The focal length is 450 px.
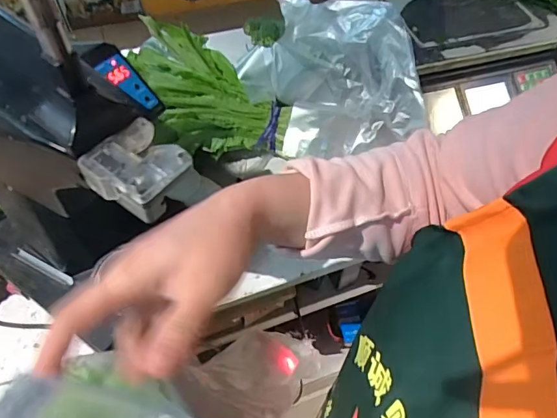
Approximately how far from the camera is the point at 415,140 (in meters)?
0.371

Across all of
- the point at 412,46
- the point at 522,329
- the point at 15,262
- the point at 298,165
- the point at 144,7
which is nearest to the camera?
the point at 522,329

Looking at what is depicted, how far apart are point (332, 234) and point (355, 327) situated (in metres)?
0.993

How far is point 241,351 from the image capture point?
0.929 metres

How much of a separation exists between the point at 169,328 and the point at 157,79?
55.2 centimetres

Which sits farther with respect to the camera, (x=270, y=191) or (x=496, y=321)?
(x=270, y=191)

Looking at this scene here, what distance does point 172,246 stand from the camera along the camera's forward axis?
0.850ft

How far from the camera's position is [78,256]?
1.825 ft

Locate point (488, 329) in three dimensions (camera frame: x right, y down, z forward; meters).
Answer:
(0.105, 0.060, 0.218)

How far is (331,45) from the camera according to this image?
755mm

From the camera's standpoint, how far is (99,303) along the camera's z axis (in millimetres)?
250

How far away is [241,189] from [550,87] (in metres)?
0.217

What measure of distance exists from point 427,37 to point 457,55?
0.204 feet

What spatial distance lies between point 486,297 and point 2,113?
357 mm

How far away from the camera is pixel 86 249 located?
55.5 centimetres

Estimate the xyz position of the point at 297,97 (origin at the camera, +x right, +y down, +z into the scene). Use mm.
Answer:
(34, -196, 793)

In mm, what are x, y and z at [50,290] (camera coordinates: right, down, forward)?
(-280, 100, 577)

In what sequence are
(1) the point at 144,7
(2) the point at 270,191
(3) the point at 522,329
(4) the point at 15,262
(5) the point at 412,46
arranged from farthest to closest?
(1) the point at 144,7
(5) the point at 412,46
(4) the point at 15,262
(2) the point at 270,191
(3) the point at 522,329

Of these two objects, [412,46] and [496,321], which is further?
[412,46]

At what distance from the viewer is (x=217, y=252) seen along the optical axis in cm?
25.9

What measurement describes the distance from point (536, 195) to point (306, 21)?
63.1 centimetres

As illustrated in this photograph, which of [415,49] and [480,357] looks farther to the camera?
[415,49]

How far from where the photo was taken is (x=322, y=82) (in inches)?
30.82
